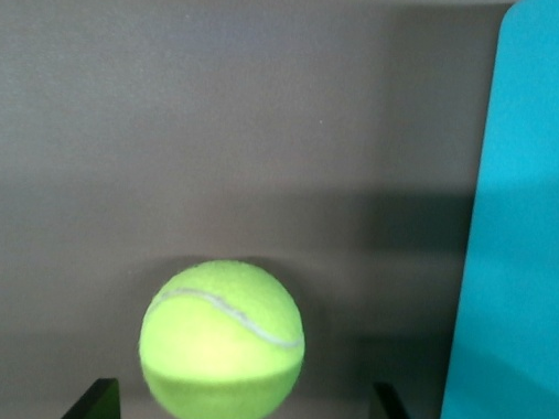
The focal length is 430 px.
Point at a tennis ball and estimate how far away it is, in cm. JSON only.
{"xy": [223, 341], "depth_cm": 14.6}
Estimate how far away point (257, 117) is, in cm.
18.8
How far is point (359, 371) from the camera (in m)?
0.217
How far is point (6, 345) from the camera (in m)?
0.202
